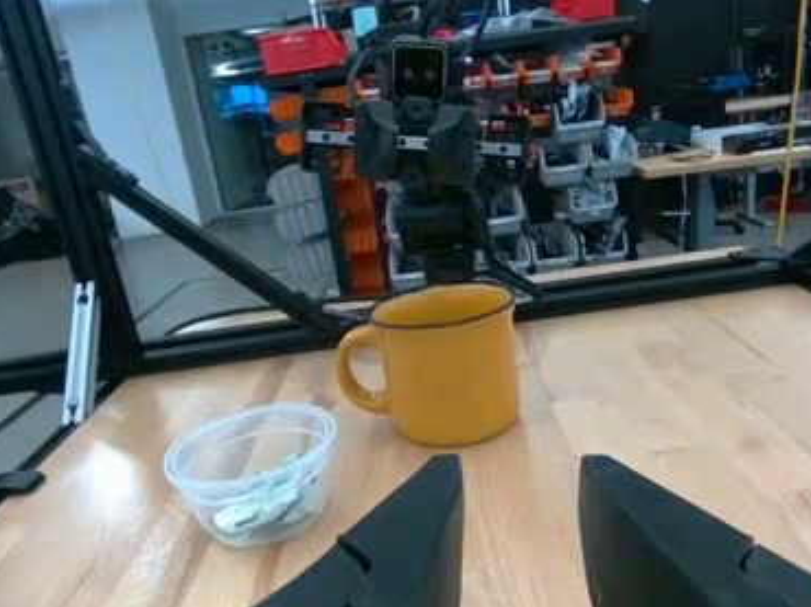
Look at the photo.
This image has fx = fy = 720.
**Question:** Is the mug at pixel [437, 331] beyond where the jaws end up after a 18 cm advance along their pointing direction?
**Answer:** yes

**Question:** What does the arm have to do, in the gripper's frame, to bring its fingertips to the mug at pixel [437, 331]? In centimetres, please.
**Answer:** left by 1.9 cm, then down by 8.9 cm, then forward by 35.3 cm

